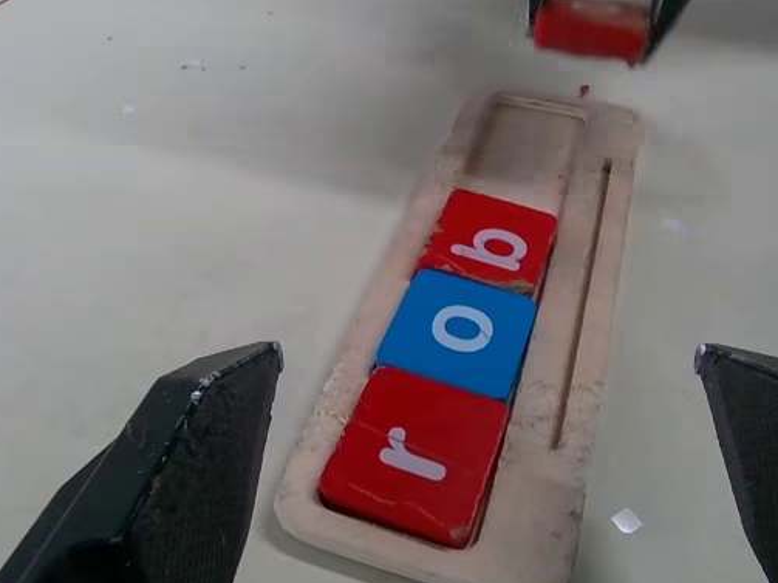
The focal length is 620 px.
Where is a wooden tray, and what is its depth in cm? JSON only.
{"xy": [556, 156], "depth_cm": 20.3}
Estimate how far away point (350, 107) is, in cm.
22.2
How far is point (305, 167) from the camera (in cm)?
20.0
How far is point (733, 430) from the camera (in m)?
0.09
